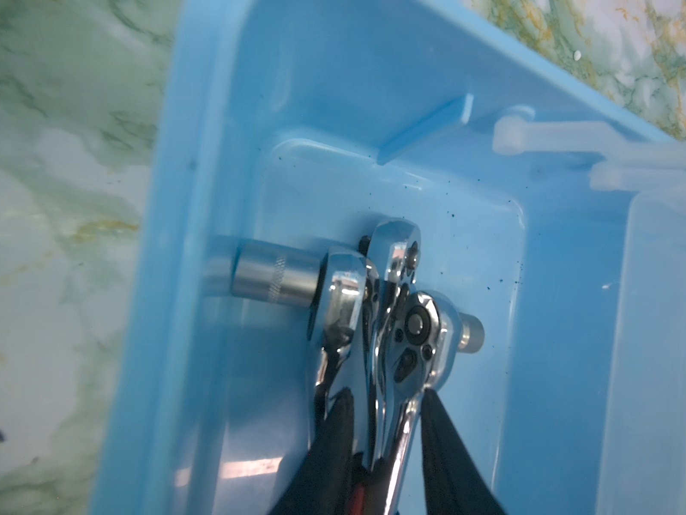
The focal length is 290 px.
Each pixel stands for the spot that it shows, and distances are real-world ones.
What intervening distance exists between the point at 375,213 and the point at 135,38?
0.095 m

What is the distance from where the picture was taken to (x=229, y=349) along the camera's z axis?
4.31 inches

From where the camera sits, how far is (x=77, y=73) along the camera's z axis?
0.095 meters

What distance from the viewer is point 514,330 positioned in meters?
0.148

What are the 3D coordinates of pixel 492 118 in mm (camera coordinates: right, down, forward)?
(41, -36, 73)

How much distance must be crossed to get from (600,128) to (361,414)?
0.102 m

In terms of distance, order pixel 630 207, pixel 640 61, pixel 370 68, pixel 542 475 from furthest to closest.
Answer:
pixel 640 61 → pixel 542 475 → pixel 630 207 → pixel 370 68

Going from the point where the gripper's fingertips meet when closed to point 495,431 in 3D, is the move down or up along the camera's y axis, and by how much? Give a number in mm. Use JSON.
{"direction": "down", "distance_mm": 43}

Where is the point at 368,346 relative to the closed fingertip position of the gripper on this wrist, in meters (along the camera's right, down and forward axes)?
(-0.005, -0.018, 0.001)

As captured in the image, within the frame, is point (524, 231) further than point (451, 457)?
Yes

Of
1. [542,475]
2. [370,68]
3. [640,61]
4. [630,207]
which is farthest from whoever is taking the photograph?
[640,61]

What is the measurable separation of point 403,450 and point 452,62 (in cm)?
10.3

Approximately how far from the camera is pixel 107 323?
103 mm

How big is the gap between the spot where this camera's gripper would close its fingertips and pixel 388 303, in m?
0.031

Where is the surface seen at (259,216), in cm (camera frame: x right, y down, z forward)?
(-2.9, -1.4, 10.8)

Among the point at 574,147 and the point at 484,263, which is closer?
the point at 574,147

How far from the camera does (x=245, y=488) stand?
0.382 feet

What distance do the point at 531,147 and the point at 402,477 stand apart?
100mm

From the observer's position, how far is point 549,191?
0.118 m

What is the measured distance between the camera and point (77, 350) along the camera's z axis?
0.102 m

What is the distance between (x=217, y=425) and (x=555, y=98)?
13.7 centimetres

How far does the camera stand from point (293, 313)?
11.5cm

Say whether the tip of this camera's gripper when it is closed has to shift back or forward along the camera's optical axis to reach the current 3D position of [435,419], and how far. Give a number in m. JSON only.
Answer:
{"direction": "back", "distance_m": 0.019}

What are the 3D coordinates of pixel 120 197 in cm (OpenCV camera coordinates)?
(-6.8, -1.8, 10.1)

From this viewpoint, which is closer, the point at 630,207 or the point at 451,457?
the point at 451,457

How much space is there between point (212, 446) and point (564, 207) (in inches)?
6.69

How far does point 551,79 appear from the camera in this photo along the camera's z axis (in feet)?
0.185
